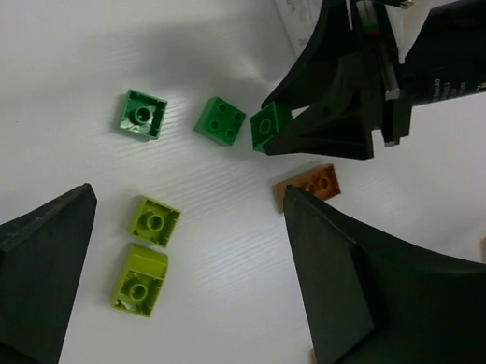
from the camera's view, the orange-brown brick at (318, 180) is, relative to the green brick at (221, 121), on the right.
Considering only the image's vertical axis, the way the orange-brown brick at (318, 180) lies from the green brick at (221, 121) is down.
